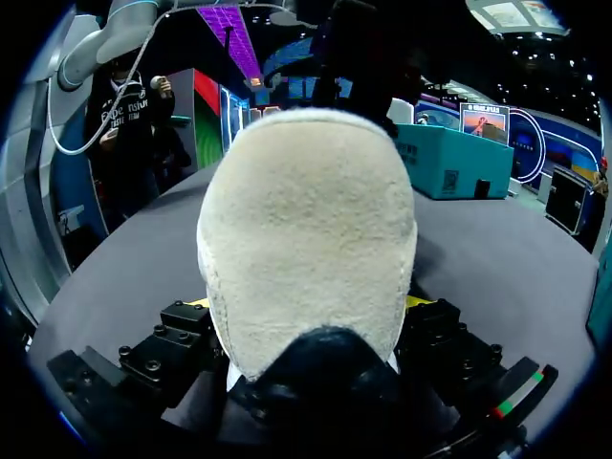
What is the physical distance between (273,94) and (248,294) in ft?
23.530

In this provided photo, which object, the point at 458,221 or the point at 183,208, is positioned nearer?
the point at 458,221

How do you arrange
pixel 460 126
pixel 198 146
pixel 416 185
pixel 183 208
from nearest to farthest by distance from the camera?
pixel 183 208, pixel 416 185, pixel 198 146, pixel 460 126

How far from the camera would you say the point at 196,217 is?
11.28 inches

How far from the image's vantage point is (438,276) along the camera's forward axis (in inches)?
6.18

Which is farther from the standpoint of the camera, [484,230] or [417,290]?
[484,230]

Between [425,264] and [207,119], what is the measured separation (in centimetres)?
562.6

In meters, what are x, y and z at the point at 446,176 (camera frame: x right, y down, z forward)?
(0.255, -0.082, 0.313)

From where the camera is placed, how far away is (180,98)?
11.010ft

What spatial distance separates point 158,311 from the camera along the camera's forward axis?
0.396ft

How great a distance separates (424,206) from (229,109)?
6301 millimetres

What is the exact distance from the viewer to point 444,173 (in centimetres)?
31.1

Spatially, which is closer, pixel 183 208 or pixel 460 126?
pixel 183 208

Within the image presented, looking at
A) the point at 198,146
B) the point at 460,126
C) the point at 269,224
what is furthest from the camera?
the point at 460,126

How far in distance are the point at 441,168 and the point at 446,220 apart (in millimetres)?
111

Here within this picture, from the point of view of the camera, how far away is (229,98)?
490.2 cm

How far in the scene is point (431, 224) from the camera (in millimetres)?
251

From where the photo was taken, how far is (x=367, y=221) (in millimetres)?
53

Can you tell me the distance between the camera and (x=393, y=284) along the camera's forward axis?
2.17 inches

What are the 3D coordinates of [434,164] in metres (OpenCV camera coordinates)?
(0.234, -0.103, 0.320)

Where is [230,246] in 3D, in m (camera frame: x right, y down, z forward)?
(-0.022, 0.007, 0.053)

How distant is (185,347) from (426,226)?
284 millimetres

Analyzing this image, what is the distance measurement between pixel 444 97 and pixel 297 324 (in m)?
7.918
